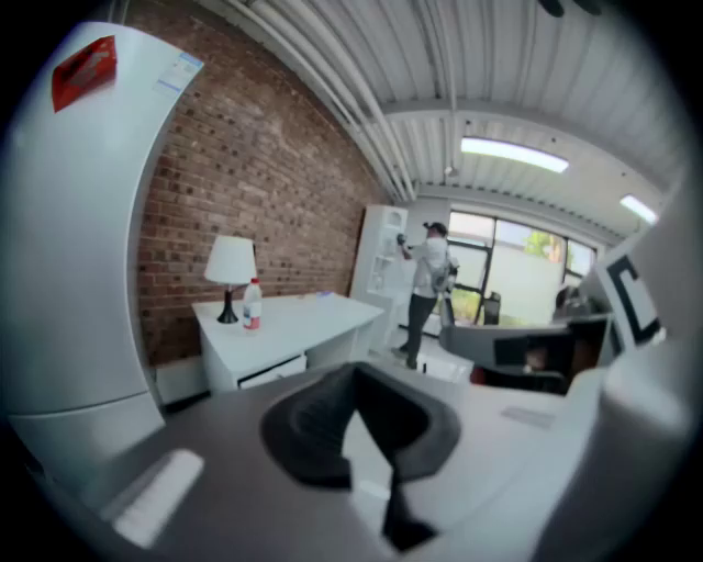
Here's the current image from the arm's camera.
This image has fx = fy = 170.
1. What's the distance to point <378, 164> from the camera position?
Depth: 1.94 m.
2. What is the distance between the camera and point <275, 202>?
Roughly 1.03 m from the viewpoint.
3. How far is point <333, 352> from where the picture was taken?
1.21 m, roughly.
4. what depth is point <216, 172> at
Roughly 0.65 m.
